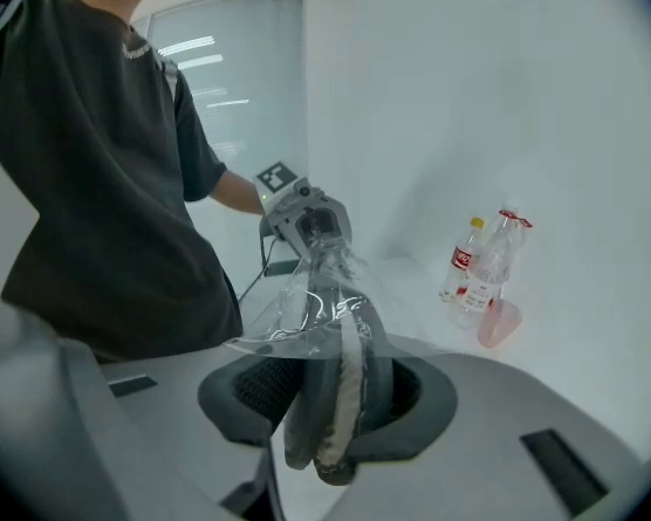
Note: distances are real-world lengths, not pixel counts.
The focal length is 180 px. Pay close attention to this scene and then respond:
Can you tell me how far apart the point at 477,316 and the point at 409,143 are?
0.56m

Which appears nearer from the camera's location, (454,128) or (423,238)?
(454,128)

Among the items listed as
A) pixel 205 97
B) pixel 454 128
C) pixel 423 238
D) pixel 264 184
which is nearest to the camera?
pixel 264 184

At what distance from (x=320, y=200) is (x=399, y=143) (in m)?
0.49

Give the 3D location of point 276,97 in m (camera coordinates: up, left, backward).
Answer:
(1.057, 0.331, -0.865)

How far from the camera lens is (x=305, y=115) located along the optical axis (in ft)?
3.13

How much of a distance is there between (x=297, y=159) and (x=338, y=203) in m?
1.06

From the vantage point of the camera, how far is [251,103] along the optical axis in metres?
0.86

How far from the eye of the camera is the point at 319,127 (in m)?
0.97

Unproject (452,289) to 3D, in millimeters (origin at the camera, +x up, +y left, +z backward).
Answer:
(-87, -347, -423)

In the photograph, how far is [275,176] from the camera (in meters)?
0.26

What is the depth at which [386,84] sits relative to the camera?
1.555 ft

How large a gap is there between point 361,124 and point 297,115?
21.39 inches

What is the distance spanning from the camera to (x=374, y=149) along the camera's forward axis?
2.178 ft

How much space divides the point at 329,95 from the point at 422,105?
0.81 m

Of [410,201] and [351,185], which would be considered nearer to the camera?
[410,201]

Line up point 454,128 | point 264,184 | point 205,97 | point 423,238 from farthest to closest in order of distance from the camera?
point 205,97 → point 423,238 → point 454,128 → point 264,184

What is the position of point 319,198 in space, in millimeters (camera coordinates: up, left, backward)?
(99, 11, -270)

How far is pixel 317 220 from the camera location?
0.28 m

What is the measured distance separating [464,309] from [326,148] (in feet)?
3.73

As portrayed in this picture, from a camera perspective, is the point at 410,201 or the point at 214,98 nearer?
the point at 410,201

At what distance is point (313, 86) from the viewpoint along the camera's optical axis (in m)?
0.82

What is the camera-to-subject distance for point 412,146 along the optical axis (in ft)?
1.56
